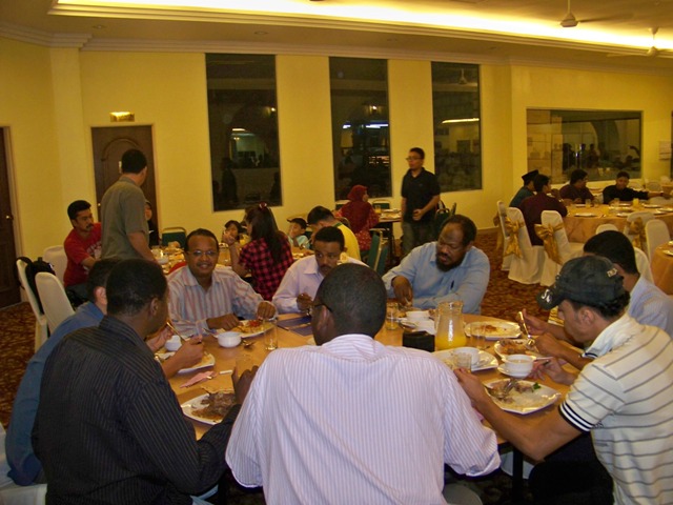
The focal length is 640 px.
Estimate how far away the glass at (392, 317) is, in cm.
298.0
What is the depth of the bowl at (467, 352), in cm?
237.0
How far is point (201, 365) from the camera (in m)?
2.559
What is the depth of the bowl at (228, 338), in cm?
294.9
